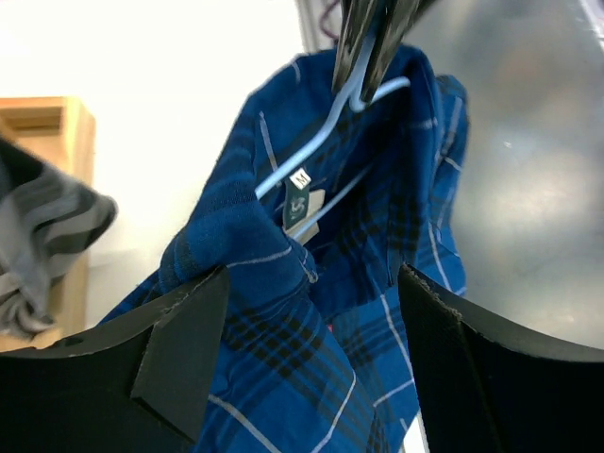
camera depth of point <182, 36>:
22.1 in.
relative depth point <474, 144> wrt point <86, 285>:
4.3 in.
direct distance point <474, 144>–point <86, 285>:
21.7 in.
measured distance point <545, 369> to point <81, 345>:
3.2 in.
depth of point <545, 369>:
2.1 in.
